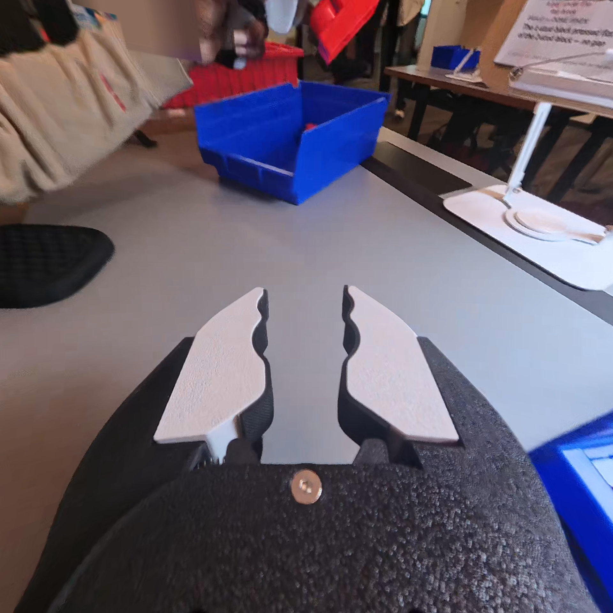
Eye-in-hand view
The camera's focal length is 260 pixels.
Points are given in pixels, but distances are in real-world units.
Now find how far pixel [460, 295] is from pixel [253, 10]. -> about 386 mm
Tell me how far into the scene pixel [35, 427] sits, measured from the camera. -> about 192 mm
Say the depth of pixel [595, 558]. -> about 130 mm
